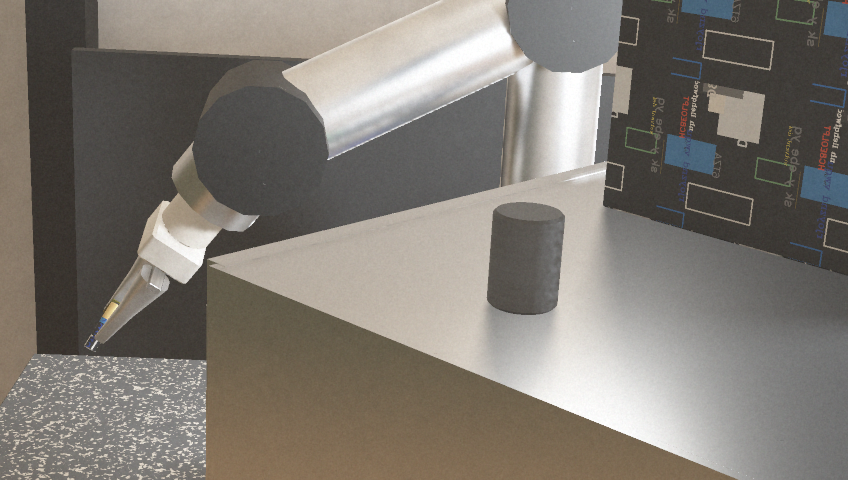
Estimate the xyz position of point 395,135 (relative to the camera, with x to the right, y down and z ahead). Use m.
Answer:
(-0.034, -0.123, 1.591)

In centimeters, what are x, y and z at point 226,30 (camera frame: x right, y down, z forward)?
(-47.8, -50.7, 326.2)

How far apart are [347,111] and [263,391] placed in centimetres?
54.8

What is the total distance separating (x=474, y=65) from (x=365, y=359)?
61.7cm

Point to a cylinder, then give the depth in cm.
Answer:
[525, 258], 47.4 cm

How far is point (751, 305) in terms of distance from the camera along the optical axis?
1.654 feet

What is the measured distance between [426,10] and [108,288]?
2.407ft

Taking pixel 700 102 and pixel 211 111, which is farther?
pixel 211 111

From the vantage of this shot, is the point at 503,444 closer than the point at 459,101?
Yes

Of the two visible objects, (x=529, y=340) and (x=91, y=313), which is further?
(x=91, y=313)

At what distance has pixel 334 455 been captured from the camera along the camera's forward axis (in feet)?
1.587

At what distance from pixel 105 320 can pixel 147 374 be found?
0.715 feet

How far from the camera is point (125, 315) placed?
1.103 metres

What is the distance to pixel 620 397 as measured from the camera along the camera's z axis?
41.6 cm

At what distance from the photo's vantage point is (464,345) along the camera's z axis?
0.450 m

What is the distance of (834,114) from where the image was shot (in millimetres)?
535

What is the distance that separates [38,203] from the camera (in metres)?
3.066

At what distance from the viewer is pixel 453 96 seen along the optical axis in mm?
1065
